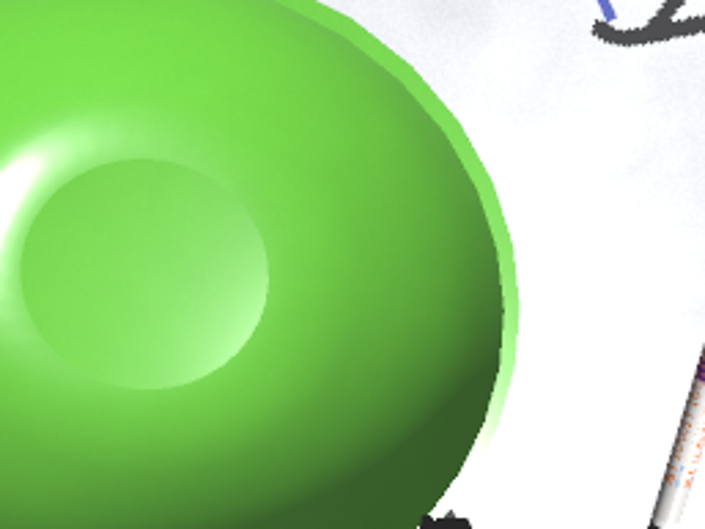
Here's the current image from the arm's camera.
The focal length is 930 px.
> dist the spot at <261, 132> to the pen at <692, 437>? A rough figure will do.
approx. 0.14m
> How far from the camera would you say the bowl at <133, 300> is? A rough figure will do.
approx. 0.22m
> Which of the spot at <261, 132> and the pen at <692, 437> is at the front, depth-wise?
the spot at <261, 132>
> Compute the depth of the spot at <179, 198> in camera coordinates. A rough figure will do.
approx. 0.21m
> Depth reading at the spot at <122, 231>? A rough figure will do.
approx. 0.21m
